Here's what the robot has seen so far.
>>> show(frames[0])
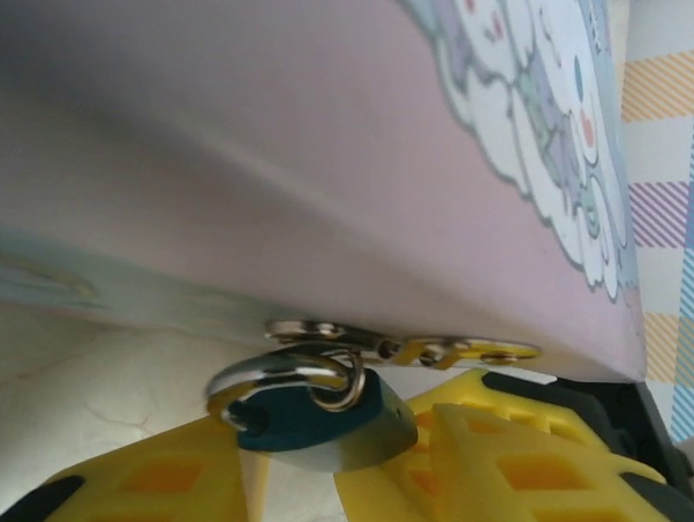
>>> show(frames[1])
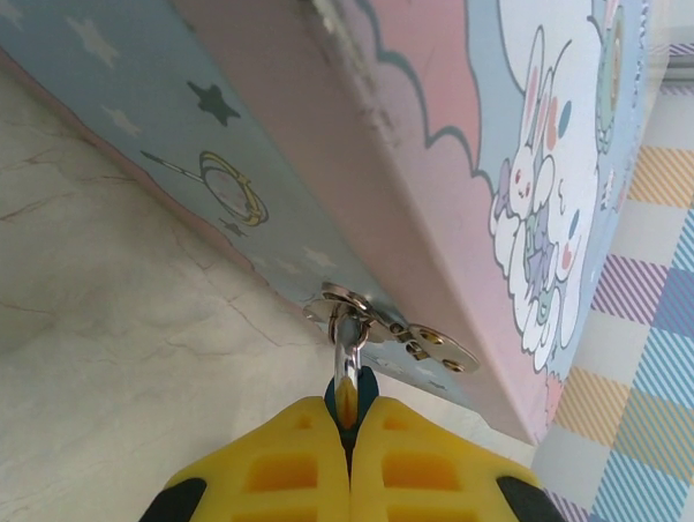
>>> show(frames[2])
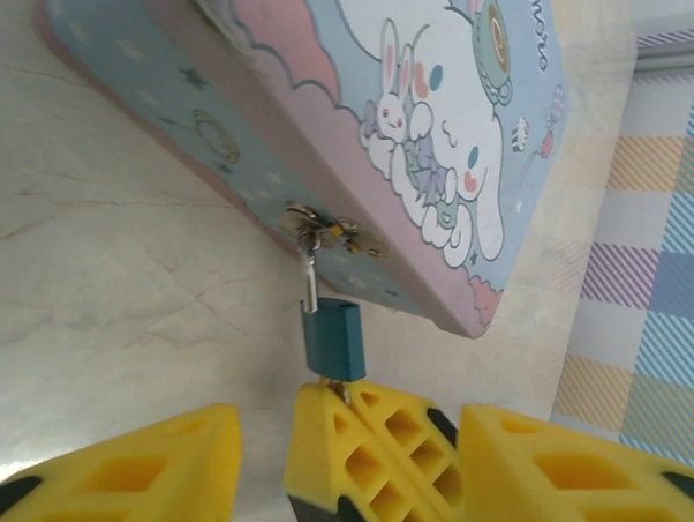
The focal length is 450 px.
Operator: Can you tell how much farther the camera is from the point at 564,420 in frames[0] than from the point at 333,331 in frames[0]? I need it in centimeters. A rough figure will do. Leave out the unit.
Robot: 5
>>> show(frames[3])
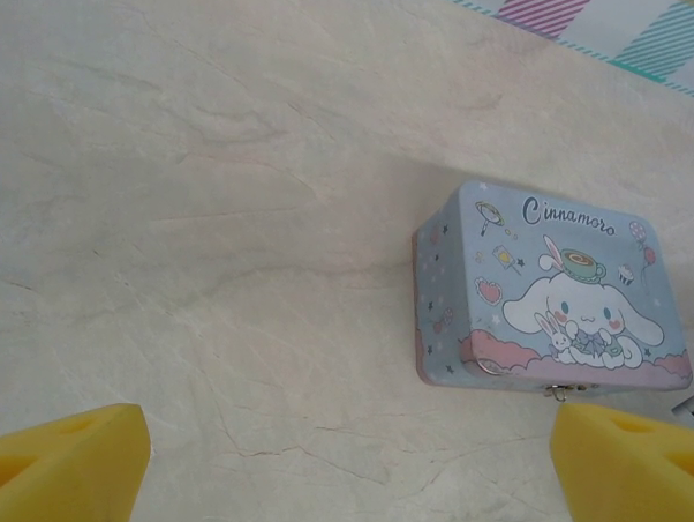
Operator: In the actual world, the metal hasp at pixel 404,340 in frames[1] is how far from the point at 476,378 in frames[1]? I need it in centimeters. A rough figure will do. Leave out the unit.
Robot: 2
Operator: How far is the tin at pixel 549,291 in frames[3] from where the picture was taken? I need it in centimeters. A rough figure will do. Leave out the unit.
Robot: 29
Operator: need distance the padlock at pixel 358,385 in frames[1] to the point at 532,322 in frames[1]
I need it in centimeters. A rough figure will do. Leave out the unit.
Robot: 4
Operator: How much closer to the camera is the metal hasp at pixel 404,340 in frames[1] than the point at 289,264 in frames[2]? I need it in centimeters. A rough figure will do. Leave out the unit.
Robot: 11
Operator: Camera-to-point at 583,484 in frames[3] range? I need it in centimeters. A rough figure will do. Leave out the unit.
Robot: 8
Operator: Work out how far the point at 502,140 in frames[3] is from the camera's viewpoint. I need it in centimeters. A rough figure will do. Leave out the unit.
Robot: 44
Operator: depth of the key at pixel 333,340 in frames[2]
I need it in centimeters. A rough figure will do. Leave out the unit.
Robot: 14
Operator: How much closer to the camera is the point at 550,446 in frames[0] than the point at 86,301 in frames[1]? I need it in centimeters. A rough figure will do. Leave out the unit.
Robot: 3
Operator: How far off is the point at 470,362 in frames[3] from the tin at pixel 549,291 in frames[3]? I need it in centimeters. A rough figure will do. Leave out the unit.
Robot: 8
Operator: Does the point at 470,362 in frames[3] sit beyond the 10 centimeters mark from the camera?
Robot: yes
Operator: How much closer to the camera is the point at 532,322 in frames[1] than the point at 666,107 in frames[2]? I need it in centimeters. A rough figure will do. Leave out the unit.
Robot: 59
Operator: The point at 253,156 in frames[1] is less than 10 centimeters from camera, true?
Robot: yes
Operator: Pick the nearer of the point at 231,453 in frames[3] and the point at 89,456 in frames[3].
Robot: point at 89,456 in frames[3]
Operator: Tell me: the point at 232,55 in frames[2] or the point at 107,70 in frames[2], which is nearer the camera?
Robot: point at 232,55 in frames[2]
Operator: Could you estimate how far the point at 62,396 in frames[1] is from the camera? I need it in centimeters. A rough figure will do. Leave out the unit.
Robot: 11
